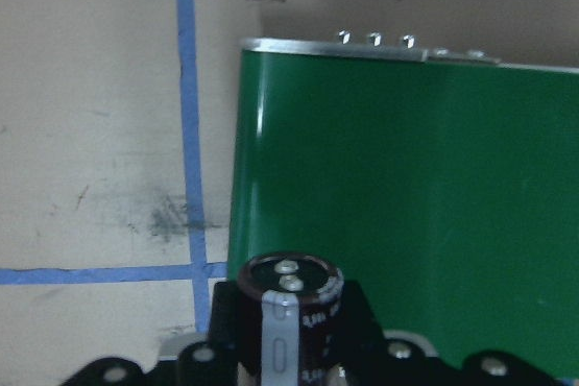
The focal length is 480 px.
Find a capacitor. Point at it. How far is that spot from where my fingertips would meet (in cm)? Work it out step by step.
Where the fingertips would meet: pixel (285, 310), depth ≈ 16.0 cm
Capacitor: pixel (290, 291), depth ≈ 12.9 cm
Forward = object depth - fingertip depth = 12.9 - 16.0 = -3.1 cm
Right of the fingertips ≈ -0.1 cm
Down from the fingertips ≈ -1.7 cm
Straight-line distance = √(forward² + right² + down²) = √((-3.1)² + (-0.1)² + (-1.7)²) = 3.5 cm
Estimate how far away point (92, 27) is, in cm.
27.8
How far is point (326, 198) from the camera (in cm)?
22.4
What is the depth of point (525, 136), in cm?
21.9
